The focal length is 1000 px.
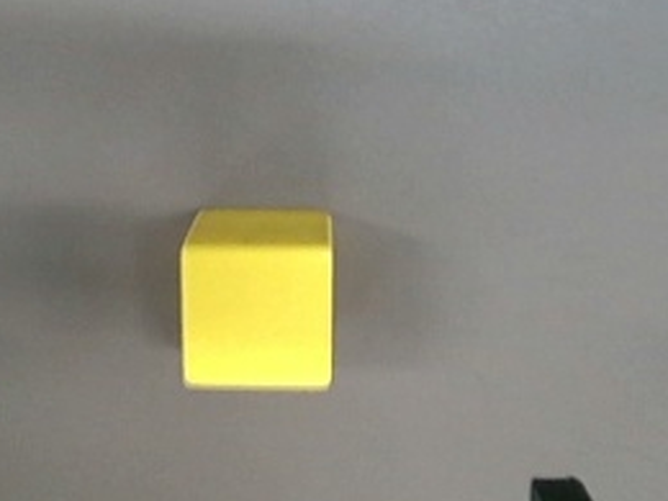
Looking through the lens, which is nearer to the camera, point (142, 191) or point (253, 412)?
point (142, 191)

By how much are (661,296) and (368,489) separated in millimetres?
133

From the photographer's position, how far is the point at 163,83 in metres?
0.352

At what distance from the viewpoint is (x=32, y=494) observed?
15.71 inches

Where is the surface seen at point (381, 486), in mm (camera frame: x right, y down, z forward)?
(18, 90, 397)

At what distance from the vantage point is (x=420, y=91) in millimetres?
352

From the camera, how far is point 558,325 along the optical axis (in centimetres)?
37.7

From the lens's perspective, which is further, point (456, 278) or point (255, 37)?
point (456, 278)

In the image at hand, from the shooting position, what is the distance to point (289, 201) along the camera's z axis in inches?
14.35

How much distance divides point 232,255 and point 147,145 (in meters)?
0.070

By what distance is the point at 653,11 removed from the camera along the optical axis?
344mm

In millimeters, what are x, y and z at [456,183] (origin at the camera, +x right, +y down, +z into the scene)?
(44, -25, 362)

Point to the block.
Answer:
(255,299)

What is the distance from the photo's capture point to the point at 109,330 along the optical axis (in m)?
0.379

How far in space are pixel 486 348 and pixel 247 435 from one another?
97 mm

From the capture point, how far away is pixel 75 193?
0.364 m

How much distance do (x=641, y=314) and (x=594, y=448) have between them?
5.5cm
